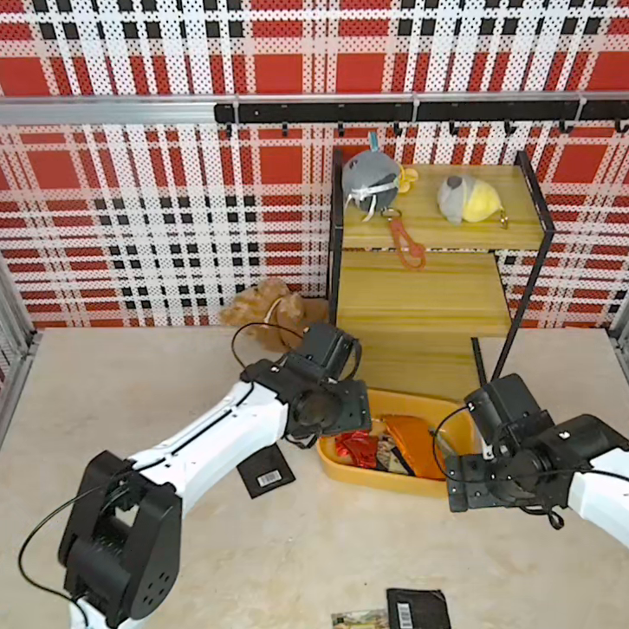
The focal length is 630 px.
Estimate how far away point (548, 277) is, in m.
1.205
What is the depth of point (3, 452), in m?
1.074
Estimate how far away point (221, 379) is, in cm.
117.4
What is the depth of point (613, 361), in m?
1.206
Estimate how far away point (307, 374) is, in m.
0.743
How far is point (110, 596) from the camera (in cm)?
54.3
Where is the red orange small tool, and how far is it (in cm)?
(411, 254), 86.2 cm
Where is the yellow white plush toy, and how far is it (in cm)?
(462, 199), 86.6 cm
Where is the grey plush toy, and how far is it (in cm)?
(370, 177), 87.0 cm
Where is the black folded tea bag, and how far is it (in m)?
(417, 615), 0.885 m
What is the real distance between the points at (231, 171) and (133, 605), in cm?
72.8
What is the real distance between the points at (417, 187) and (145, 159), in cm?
42.8
